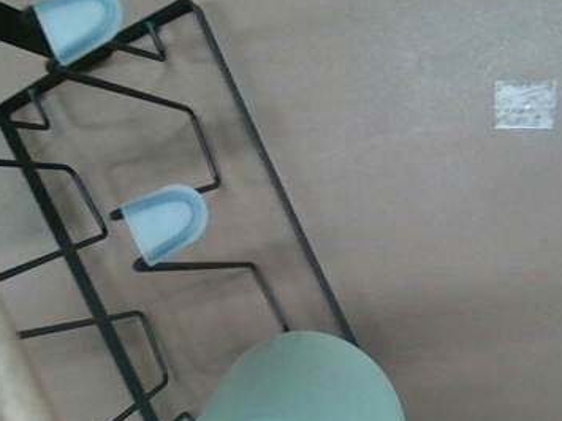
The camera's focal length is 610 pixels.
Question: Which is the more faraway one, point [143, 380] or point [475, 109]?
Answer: point [143, 380]

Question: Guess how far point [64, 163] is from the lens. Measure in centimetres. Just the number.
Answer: 36.4

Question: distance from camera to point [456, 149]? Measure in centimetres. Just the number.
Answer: 31.6

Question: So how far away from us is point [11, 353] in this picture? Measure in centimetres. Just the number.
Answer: 17.3

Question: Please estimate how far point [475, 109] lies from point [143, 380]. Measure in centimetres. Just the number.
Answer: 24.2

